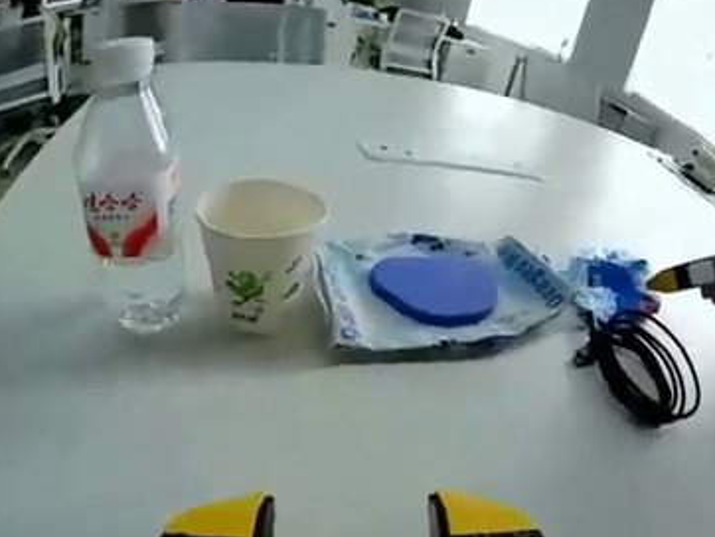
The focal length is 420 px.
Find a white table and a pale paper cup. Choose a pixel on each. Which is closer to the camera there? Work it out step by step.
White table: at (64, 437), depth ≈ 18.3 cm
Pale paper cup: at (259, 253), depth ≈ 21.3 cm
Comparison: 18.3 < 21.3
Closer: white table
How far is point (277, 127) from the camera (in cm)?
53.6
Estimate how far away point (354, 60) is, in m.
3.04
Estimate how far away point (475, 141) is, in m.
0.65
